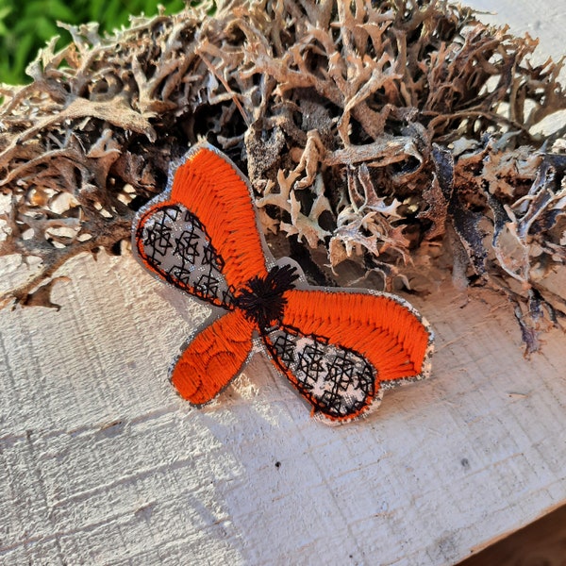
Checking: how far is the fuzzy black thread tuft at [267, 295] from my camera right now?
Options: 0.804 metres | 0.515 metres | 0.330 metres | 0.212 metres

0.212 metres

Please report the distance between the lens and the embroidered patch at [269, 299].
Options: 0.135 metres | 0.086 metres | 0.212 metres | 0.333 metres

0.212 metres

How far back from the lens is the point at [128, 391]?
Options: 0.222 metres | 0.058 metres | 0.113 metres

0.222 metres

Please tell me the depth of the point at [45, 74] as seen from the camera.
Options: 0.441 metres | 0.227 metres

0.227 metres

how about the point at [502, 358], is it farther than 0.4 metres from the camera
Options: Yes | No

No

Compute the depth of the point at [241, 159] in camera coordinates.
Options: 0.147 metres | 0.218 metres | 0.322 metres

0.218 metres

